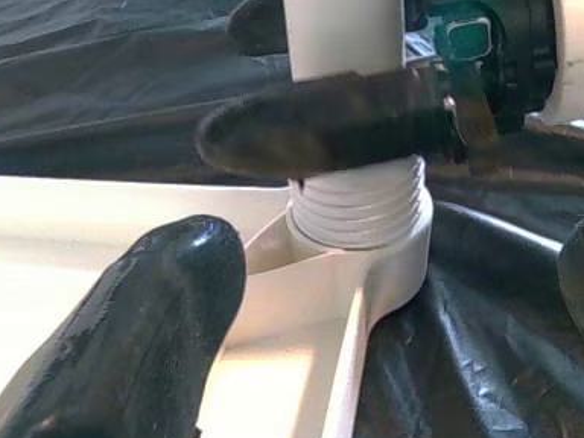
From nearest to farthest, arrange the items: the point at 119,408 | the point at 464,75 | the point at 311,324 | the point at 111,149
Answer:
the point at 119,408 < the point at 464,75 < the point at 311,324 < the point at 111,149

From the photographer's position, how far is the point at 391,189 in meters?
0.20

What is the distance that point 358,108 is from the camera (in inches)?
6.79

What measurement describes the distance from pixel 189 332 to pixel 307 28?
123 millimetres

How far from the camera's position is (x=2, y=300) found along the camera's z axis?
24.4cm

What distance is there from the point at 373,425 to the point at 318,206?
73mm

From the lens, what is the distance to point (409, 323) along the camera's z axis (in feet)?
0.75

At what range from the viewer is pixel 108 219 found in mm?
257

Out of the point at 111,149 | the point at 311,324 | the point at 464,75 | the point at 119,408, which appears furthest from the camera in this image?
the point at 111,149

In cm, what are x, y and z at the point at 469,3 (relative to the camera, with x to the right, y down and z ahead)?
(4.9, -6.0, 16.6)

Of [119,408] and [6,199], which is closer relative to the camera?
[119,408]

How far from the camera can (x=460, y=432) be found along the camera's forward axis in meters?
0.19

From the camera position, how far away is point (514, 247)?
24.8 cm

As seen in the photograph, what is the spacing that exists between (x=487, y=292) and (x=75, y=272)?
160mm

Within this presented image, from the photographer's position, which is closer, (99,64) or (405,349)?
(405,349)

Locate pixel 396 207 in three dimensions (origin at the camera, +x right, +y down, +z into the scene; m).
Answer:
(0.035, -0.004, 0.207)

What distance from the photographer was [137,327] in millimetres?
71

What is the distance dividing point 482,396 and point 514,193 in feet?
0.36

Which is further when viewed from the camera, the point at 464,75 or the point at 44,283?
the point at 44,283

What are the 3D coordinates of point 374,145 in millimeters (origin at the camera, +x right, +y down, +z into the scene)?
(24, -21, 176)

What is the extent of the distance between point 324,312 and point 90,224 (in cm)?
10.6

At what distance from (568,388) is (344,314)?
78 millimetres

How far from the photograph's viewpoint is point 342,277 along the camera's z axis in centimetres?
21.3
